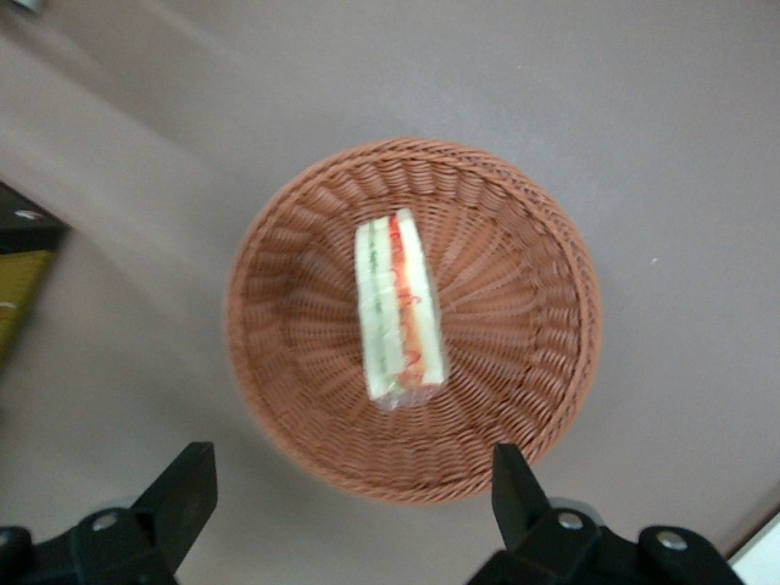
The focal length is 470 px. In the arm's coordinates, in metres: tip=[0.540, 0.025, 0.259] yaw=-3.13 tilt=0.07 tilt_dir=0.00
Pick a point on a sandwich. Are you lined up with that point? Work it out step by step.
Sandwich: pixel (396, 315)
Where the gripper would land: (388, 343)
Gap right in the image ≈ 0.004 m
Gap up in the image ≈ 0.016 m
Image right, in the arm's axes = (cos(yaw), sin(yaw)) = (cos(-3.13), sin(-3.13)) = (-1.000, -0.012)
Image up, in the arm's axes = (-sin(yaw), cos(yaw)) = (0.012, -1.000)
Move = gap right × image right + gap up × image up = 0.004 × (-1.000, -0.012) + 0.016 × (0.012, -1.000) = (-0.004, -0.016) m
Goal = tip + move = (0.540, 0.025) + (-0.004, -0.016) = (0.536, 0.009) m
Distance to move = √((-0.004)² + (-0.016)²) = 0.016 m
Lined up (within 0.02 m)? 0.016 < 0.02, so yes
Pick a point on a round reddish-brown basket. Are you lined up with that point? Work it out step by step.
Round reddish-brown basket: pixel (512, 233)
Where the gripper would land: (388, 343)
Gap right in the image ≈ 0.096 m
Gap up in the image ≈ 0.067 m
Image right, in the arm's axes = (cos(yaw), sin(yaw)) = (cos(-3.13), sin(-3.13)) = (-1.000, -0.012)
Image up, in the arm's axes = (-sin(yaw), cos(yaw)) = (0.012, -1.000)
Move = gap right × image right + gap up × image up = 0.096 × (-1.000, -0.012) + 0.067 × (0.012, -1.000) = (-0.095, -0.068) m
Goal = tip + move = (0.540, 0.025) + (-0.095, -0.068) = (0.445, -0.043) m
Distance to move = √((-0.095)² + (-0.068)²) = 0.117 m
Lined up (within 0.02 m)? 0.117 ≥ 0.02, so no
